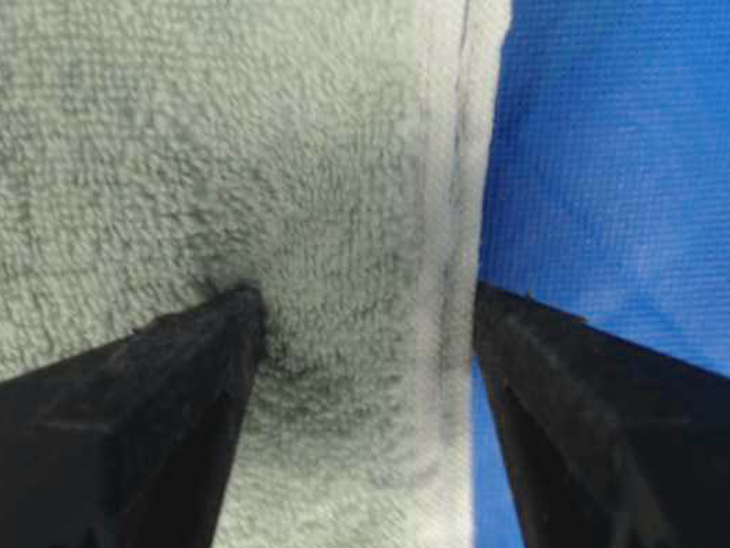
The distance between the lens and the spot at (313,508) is 16.1 centimeters.
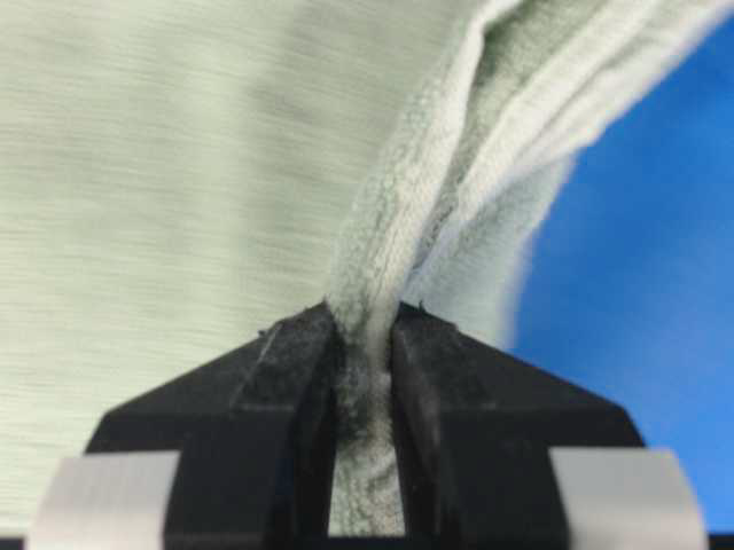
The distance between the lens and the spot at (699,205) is 19.6 centimeters.
